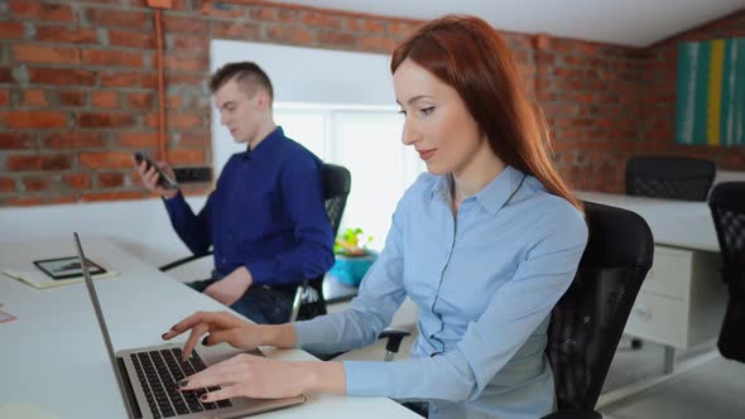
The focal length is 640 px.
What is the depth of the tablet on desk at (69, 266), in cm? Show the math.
Endpoints: (32, 262), (106, 272)
Actual size ≈ 21.8 cm
Size in the image = sqrt((106 - 32)^2 + (272 - 262)^2) = 75 px
Distance from the camera = focal length * actual size / size in the image = 640 * 21.8 / 75 = 186.0 cm
